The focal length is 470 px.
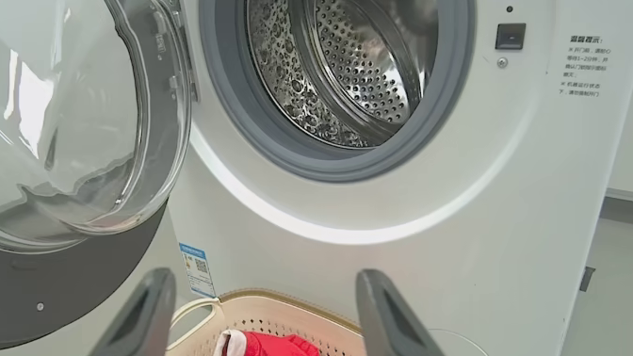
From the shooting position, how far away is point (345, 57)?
2.514 ft

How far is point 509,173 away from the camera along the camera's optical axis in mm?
443

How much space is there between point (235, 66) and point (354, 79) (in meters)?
0.230

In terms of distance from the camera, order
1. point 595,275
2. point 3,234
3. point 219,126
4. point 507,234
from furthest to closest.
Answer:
point 595,275, point 219,126, point 507,234, point 3,234

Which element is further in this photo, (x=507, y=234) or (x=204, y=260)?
(x=204, y=260)

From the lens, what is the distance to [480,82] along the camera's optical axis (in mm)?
442

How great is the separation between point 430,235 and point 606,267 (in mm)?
531

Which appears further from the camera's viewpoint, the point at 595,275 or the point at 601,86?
the point at 595,275

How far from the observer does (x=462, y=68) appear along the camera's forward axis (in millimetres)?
447

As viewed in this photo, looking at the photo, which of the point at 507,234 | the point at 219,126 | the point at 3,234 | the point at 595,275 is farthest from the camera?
the point at 595,275

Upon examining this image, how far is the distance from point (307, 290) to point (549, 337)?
0.289m

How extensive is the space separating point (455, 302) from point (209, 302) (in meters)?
0.301

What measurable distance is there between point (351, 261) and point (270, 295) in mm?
124

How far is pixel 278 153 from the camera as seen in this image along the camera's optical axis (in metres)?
0.602

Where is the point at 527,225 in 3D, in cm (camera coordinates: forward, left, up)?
(45.4, -19.1, -4.5)

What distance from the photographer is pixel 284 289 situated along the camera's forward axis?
66.5 centimetres

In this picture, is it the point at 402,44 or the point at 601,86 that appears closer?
the point at 601,86

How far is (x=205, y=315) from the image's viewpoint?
23.88 inches

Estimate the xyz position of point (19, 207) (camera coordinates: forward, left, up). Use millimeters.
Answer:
(334, 233, -21)

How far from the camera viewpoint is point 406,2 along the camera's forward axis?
787 mm

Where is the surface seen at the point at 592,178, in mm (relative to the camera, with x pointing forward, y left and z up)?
(414, -223, -2)

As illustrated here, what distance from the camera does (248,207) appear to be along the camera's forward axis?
2.089 feet

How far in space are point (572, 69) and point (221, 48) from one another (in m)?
0.369
